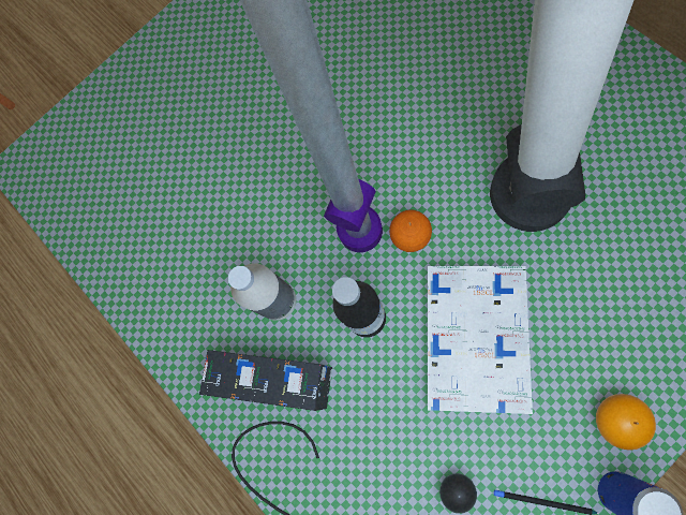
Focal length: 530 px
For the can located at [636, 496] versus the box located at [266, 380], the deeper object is the box.
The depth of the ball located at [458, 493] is 69.2 centimetres.
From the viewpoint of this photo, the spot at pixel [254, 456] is 79.0 centimetres away.
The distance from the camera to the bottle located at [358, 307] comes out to 63.4 centimetres.
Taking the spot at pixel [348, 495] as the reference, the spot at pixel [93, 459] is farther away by 73.3 centimetres.
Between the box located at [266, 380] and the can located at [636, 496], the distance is 46.7 centimetres.
